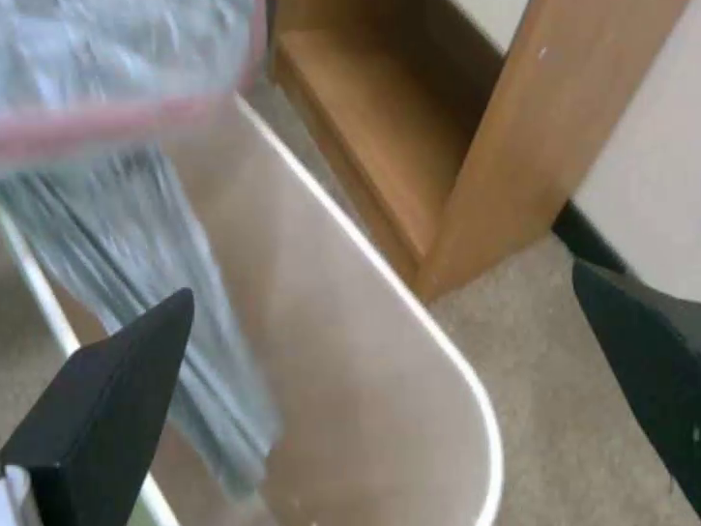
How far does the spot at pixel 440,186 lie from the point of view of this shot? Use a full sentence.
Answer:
In this image, the depth of the spot at pixel 440,186 is roughly 25.4 inches.
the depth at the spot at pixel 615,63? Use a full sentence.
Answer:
Relative to the camera, the spot at pixel 615,63 sits at a depth of 21.2 inches.
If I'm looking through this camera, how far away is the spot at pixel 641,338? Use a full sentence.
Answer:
Relative to the camera, the spot at pixel 641,338 sits at a depth of 3.9 inches.
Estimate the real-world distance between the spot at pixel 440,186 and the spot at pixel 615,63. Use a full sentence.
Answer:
The spot at pixel 440,186 and the spot at pixel 615,63 are 9.2 inches apart.
